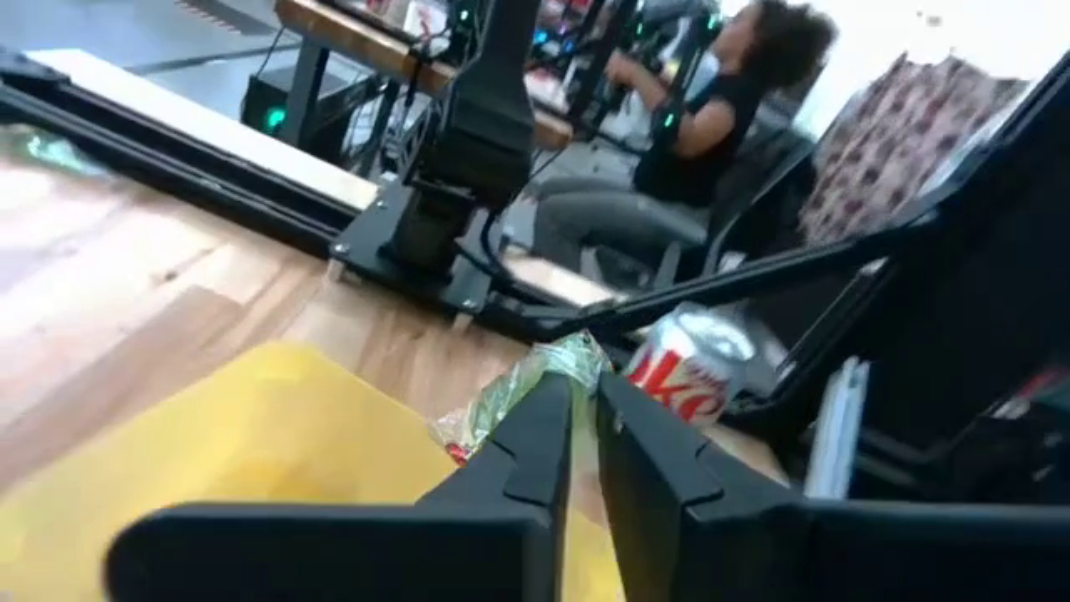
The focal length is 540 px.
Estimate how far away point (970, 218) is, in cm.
40.0
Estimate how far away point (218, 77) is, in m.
2.928
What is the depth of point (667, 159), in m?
1.710
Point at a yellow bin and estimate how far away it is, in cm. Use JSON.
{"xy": [280, 433], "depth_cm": 25.4}
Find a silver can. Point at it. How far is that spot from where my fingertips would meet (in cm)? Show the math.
Where the fingertips would meet: pixel (588, 400), depth ≈ 11.0 cm
Silver can: pixel (696, 352), depth ≈ 31.7 cm
Forward = object depth - fingertip depth = 31.7 - 11.0 = 20.7 cm
Right of the fingertips ≈ 8.2 cm
Down from the fingertips ≈ 0.8 cm
Straight-line distance = √(forward² + right² + down²) = √(20.7² + 8.2² + 0.8²) = 22.3 cm
